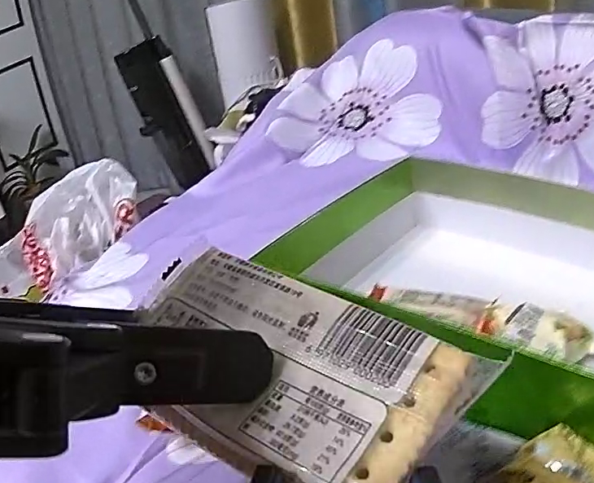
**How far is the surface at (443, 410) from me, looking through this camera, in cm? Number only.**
10.7

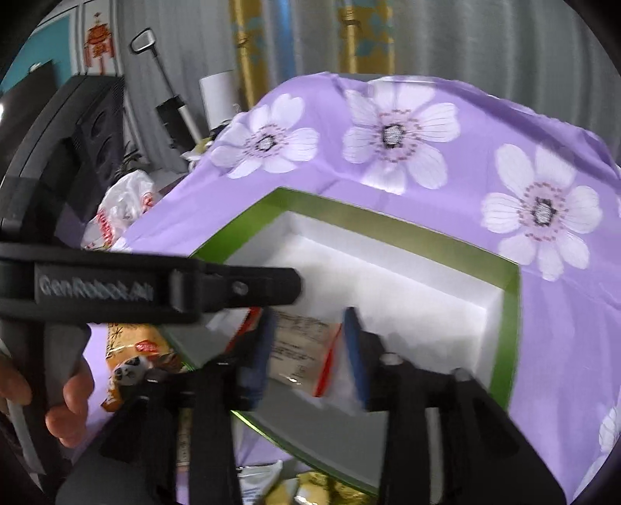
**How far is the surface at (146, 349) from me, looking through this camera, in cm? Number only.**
17.4

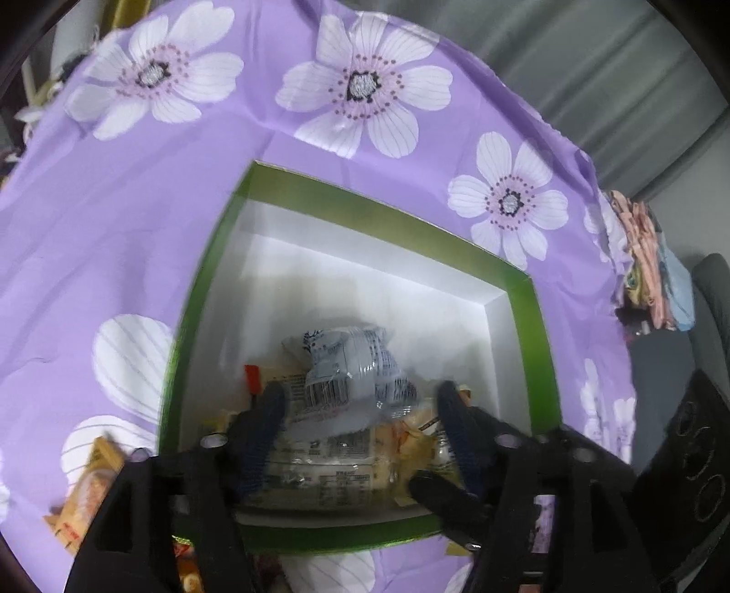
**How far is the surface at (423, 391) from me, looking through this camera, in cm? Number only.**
21.7

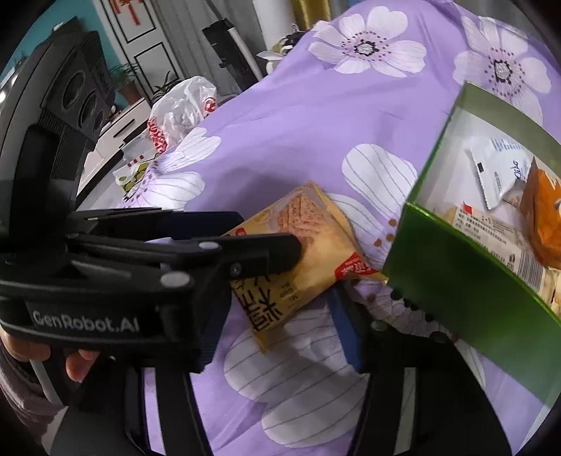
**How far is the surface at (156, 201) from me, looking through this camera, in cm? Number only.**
19.3

